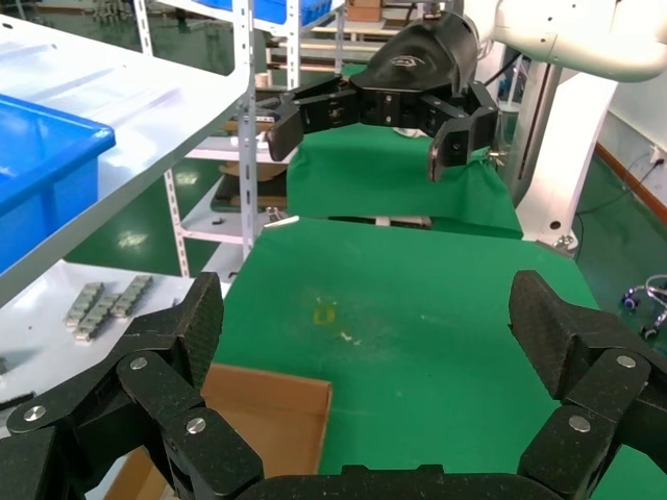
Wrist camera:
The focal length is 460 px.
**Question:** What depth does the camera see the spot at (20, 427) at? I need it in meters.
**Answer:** Roughly 0.088 meters.

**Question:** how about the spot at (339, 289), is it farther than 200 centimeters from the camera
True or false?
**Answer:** False.

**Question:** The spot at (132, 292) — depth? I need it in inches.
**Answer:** Roughly 33.5 inches.

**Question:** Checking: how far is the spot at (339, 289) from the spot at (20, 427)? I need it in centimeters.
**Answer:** Roughly 65.6 centimeters.

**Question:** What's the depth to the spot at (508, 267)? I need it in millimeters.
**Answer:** Roughly 807 millimeters.

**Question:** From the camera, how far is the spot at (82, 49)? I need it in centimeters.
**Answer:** Roughly 71.1 centimeters.

